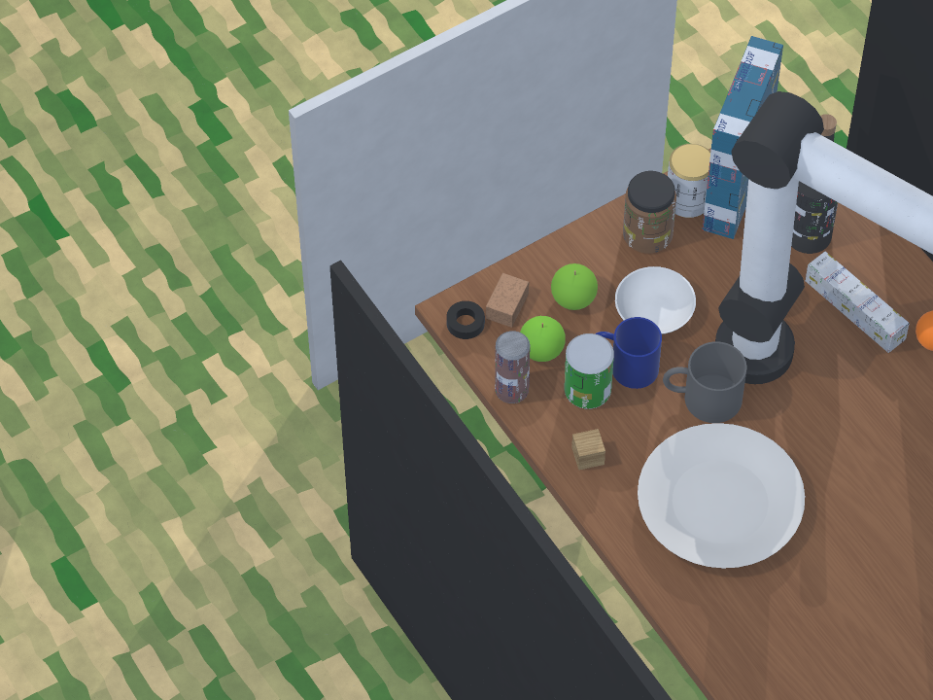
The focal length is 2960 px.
**How far does the point at (668, 302) lie from the point of view of this shot (feet)? Answer in JSON.**
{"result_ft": 15.5}

**How far off is the block seen at (588, 449) from the can seen at (689, 178) (feet)? Answer in JSON.**
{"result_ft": 1.6}

**At what distance from the camera does the point at (439, 251) appear (feet)? Answer in JSON.**
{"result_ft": 17.6}

**So how far away from us is the block seen at (588, 449) in this picture (feet)? Answer in JSON.**
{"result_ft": 14.9}

**Is the point at (351, 32) nearer to the point the photo was taken from than the point at (700, 526)? Answer in JSON.**
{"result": false}

**Any idea how far the point at (700, 526) is from the point at (818, 288) (feet)? Answer in JSON.**
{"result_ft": 1.6}

**What's the straight distance from the point at (351, 32) over to the point at (668, 302) (feet)? Answer in JSON.**
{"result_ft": 4.8}

**Please estimate how far the point at (243, 426) lies from the point at (439, 251). In feet, please. Answer in JSON.**
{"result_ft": 1.6}

